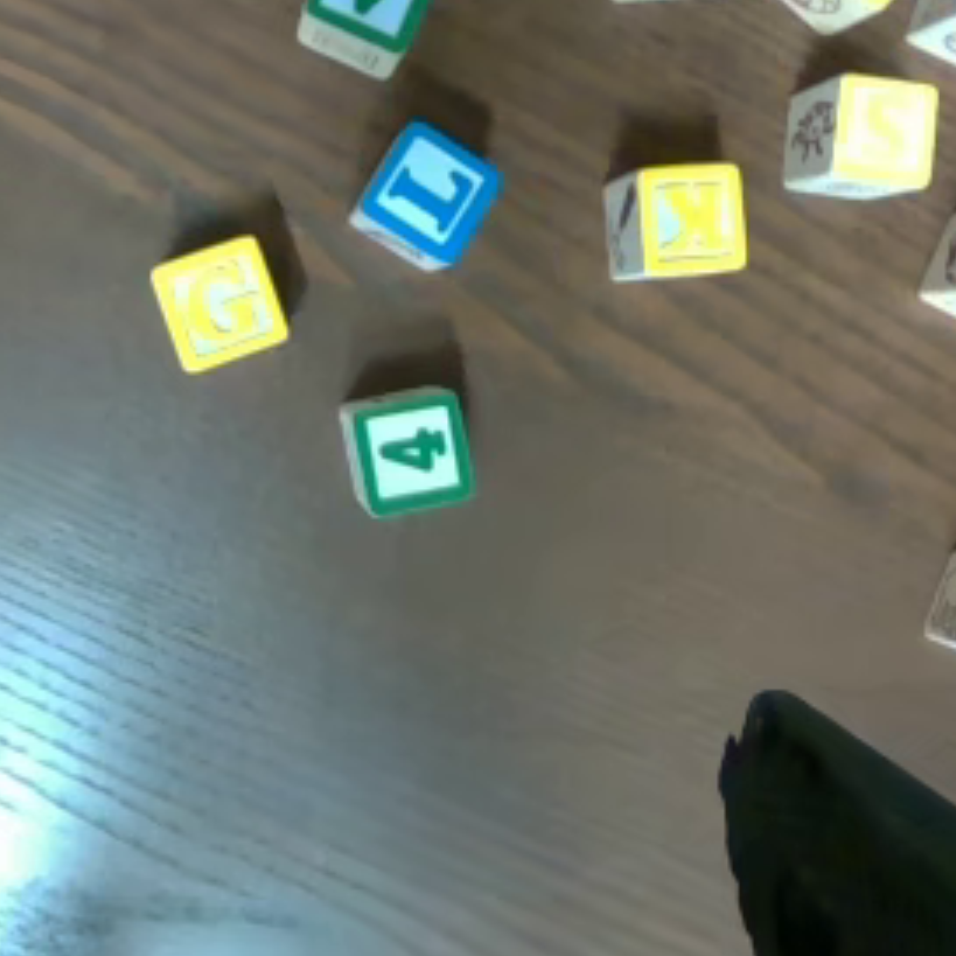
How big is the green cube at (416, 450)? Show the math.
Actual size ≈ 3.4 cm
Edges: (348, 464), (468, 440)
Size in pixels = √((468 - 348)² + (464 - 440)²) = 122 px
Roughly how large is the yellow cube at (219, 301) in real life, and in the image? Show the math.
Actual size ≈ 3.0 cm
Edges: (201, 249), (238, 355)
Size in pixels = √((238 - 201)² + (355 - 249)²) = 112 px
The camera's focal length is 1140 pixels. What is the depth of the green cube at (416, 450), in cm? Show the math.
Depth = focal length · actual size / size in pixels = 1140 · 3.4 / 122 = 31.8 cm
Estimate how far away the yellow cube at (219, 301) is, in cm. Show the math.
Depth = focal length · actual size / size in pixels = 1140 · 3.0 / 112 = 30.5 cm
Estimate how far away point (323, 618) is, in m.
0.342
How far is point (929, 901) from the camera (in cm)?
6.4
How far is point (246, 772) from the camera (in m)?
0.341
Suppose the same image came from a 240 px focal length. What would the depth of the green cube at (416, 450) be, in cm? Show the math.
Depth = focal length · actual size / size in pixels = 240 · 3.4 / 122 = 6.7 cm
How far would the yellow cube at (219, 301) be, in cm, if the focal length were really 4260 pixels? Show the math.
Depth = focal length · actual size / size in pixels = 4260 · 3.0 / 112 = 114.1 cm
